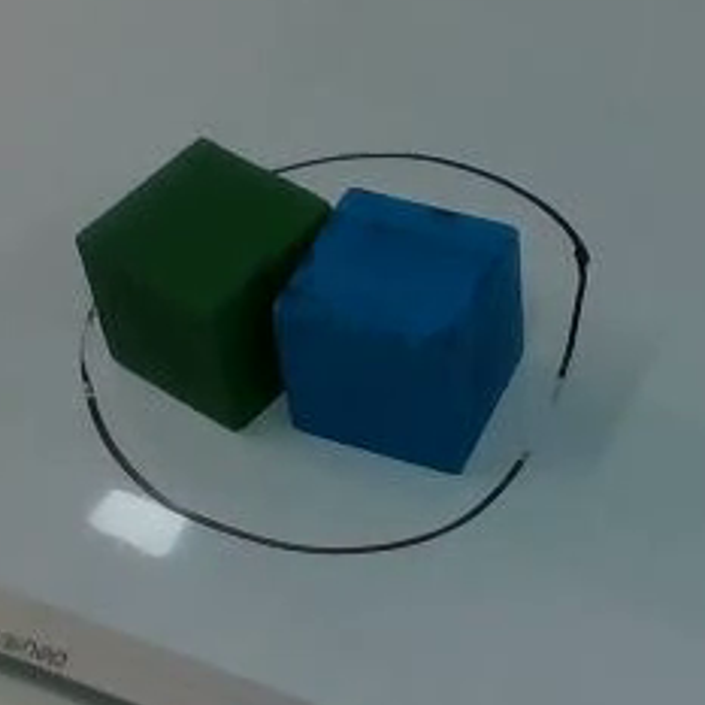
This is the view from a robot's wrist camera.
**Question:** Is the width of the green cube seen at (x=189, y=261) under 0.094m? True or false?
**Answer:** True

**Question:** To reach the green cube seen at (x=189, y=261), which way would the blue cube seen at (x=397, y=322) need to slide across the image, right or left?
**Answer:** Left

